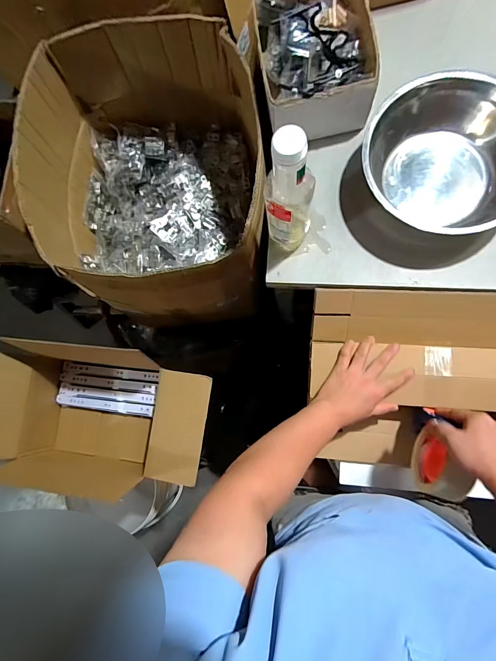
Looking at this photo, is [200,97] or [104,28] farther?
[200,97]

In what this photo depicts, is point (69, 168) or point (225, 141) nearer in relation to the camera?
point (69, 168)

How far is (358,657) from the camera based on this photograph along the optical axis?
191 mm

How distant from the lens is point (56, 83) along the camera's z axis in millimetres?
694

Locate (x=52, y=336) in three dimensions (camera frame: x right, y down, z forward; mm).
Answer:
(-782, 34, 1364)

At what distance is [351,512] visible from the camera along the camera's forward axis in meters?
0.392

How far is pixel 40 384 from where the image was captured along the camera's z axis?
2.776 feet

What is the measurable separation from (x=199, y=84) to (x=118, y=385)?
2.347ft

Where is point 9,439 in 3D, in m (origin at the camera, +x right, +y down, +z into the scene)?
(-0.567, 0.265, 0.790)

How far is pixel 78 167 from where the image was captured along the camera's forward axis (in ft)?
2.635

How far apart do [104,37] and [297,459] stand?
31.91 inches

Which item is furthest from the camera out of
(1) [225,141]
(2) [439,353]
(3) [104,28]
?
(1) [225,141]

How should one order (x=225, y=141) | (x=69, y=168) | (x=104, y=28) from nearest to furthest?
1. (x=104, y=28)
2. (x=69, y=168)
3. (x=225, y=141)

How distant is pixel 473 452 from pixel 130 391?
2.463ft

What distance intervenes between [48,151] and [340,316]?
0.652 m

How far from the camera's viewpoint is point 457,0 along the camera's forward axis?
0.667m

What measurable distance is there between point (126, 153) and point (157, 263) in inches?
11.42

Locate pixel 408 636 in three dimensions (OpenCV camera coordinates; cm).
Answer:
(10.4, 19.8, 20.3)

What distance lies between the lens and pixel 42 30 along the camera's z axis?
0.704m

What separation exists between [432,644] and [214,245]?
749 millimetres

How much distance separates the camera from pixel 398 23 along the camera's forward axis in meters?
0.692

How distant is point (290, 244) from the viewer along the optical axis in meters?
0.572
